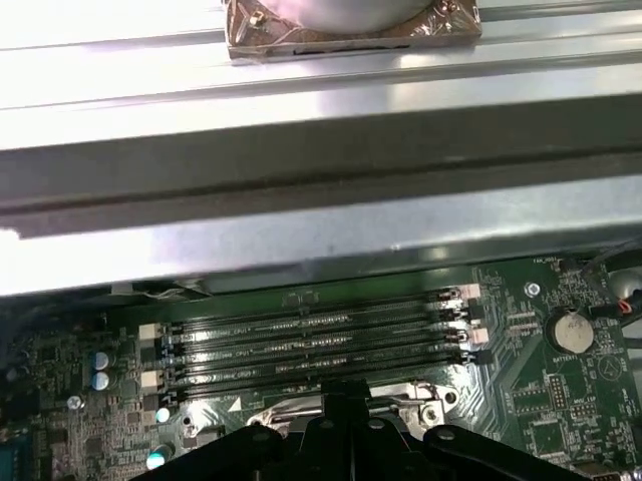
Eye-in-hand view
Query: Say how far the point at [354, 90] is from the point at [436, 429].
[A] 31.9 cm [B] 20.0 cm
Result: [B]
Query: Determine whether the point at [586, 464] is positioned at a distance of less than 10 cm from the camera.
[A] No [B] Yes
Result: [A]
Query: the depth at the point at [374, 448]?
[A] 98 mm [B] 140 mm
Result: [A]
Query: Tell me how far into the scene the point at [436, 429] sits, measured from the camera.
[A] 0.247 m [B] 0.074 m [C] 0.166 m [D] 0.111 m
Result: [D]
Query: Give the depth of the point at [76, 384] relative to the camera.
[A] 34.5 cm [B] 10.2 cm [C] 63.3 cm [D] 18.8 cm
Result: [D]
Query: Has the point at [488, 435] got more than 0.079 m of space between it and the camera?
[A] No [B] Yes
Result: [B]
